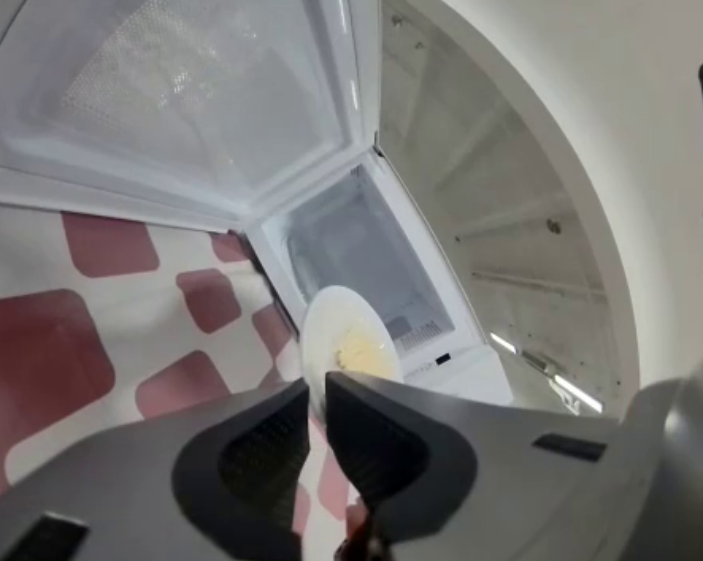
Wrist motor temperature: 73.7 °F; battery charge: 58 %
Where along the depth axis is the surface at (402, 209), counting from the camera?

About 32.2 cm from the camera.

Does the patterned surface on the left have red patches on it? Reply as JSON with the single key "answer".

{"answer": "yes"}

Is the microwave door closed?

No, the microwave door is open.

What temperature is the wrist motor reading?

The wrist motor is reading 73.7 °F.

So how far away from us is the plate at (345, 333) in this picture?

Approximately 15.9 cm.

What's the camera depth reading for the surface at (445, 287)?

About 33.5 cm from the camera.

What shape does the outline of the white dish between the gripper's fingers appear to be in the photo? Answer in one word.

Oval

